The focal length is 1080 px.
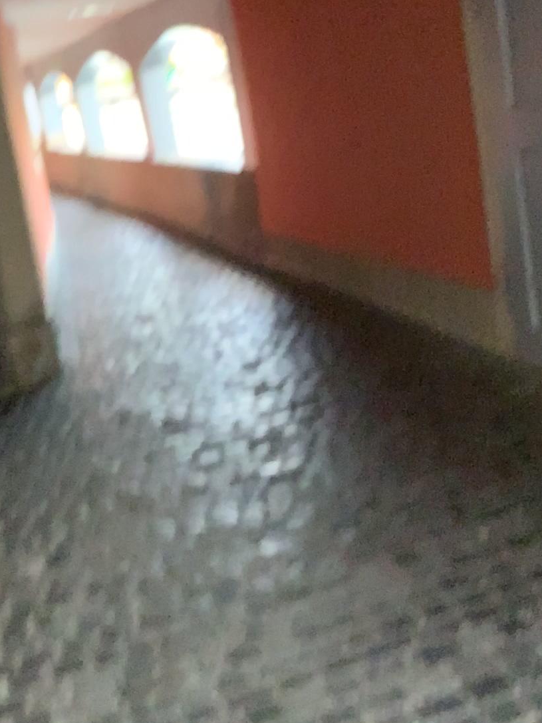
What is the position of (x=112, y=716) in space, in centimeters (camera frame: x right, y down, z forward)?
(-36, 81, 249)

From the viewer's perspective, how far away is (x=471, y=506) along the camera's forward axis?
3275 mm

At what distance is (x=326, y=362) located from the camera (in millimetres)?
4801

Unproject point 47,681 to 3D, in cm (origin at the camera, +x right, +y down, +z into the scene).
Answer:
(-55, 78, 267)

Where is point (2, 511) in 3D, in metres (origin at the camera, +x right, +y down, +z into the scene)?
(-0.94, 0.53, 3.79)

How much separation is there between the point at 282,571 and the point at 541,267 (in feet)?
5.66

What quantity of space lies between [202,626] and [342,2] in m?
3.19

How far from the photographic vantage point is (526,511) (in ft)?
10.5

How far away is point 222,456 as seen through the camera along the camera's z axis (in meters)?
4.01

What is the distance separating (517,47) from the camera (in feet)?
12.7

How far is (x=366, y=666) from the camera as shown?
253cm

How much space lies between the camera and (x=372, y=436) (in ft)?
13.0

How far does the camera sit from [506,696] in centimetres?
235

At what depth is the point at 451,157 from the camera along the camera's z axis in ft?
14.7
